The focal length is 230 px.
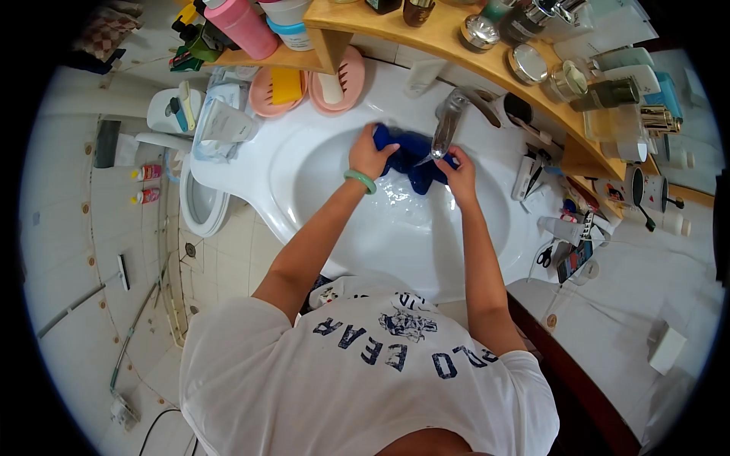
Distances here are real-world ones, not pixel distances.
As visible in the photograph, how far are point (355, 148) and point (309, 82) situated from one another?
18.5 centimetres

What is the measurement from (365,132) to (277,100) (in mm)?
206

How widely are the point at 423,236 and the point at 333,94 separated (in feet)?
1.448

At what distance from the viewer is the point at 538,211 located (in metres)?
0.523

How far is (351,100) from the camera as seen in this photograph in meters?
0.420

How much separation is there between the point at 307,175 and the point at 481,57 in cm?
43.5

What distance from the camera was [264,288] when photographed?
0.303 metres

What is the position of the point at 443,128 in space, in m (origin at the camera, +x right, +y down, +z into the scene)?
(0.125, -0.183, 0.392)

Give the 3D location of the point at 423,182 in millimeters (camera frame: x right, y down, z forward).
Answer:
(130, -125, 626)

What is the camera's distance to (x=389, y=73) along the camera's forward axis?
0.435 meters

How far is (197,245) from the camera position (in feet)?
4.707

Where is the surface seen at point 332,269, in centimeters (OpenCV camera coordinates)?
(-10.6, 10.3, 56.0)

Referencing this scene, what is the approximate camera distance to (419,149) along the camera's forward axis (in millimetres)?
526

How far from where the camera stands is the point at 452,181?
43.1cm

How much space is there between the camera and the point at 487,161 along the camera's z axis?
50.5 centimetres

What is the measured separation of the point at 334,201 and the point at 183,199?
1093 mm

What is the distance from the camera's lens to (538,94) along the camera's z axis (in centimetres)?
16.5
